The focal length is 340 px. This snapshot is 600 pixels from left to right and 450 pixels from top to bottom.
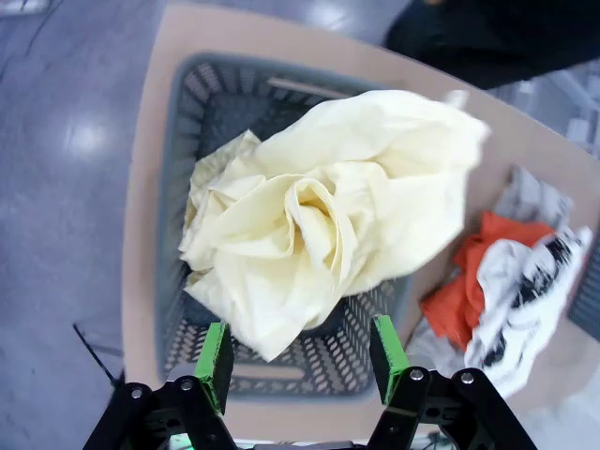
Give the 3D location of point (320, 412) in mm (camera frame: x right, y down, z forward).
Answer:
(35, 298, 482)

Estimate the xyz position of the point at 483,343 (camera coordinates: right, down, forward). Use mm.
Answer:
(240, 153, 376)

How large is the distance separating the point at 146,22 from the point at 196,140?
1.070 meters

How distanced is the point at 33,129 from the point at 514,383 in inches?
65.41

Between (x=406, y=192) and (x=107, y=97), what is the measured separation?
1220 millimetres

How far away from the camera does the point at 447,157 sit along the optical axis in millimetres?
253

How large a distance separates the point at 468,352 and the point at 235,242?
1.193 ft

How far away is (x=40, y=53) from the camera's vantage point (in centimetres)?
95.5

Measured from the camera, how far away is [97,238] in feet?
3.917

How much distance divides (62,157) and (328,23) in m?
1.155

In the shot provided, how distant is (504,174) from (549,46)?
0.301m

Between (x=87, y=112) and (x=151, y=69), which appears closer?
(x=151, y=69)

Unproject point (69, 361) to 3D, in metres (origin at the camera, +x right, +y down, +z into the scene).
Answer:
(-1.122, 0.666, 1.301)

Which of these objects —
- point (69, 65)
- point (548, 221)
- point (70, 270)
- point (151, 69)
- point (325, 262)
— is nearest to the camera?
point (325, 262)

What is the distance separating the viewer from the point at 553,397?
2.048 feet

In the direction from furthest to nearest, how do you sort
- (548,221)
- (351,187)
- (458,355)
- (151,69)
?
1. (458,355)
2. (548,221)
3. (151,69)
4. (351,187)

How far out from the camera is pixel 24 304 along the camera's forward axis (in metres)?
1.194

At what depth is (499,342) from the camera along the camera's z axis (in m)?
0.371

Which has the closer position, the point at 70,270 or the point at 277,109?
the point at 277,109

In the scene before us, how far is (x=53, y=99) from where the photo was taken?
102.2 cm

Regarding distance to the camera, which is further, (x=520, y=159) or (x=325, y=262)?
(x=520, y=159)

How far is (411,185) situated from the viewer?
265mm

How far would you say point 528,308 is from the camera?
0.336 metres
